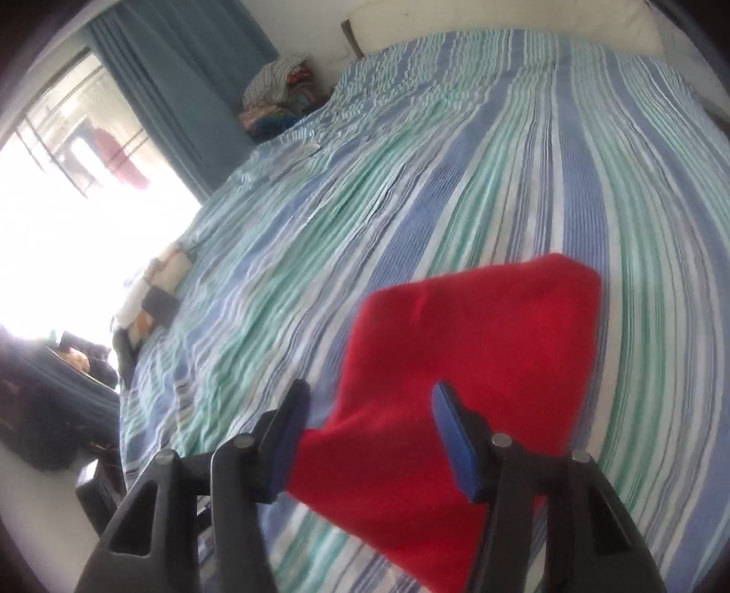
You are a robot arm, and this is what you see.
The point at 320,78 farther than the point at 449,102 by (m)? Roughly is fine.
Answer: 0.93 m
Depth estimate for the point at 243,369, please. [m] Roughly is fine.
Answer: 0.31 m
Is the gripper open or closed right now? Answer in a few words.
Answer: It is open.
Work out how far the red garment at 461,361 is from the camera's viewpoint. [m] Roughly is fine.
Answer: 0.20 m
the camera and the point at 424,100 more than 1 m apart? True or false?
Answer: False
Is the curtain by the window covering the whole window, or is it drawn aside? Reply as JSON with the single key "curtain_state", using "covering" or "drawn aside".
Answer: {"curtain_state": "drawn aside"}
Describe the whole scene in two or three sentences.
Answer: A two-fingered gripper is held over a bed with a blue, green and white striped cover, and a piece of red fabric lies on the bed in front of it. A bright window with a blue curtain is on the left, and a pile of cloth sits near the far left corner of the bed. A cream headboard is at the far end.
